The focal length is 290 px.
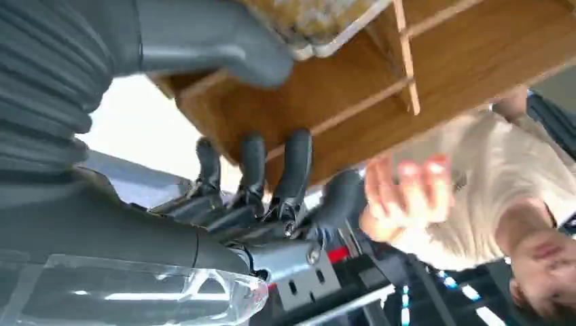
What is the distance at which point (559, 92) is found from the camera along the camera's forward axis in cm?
23.8
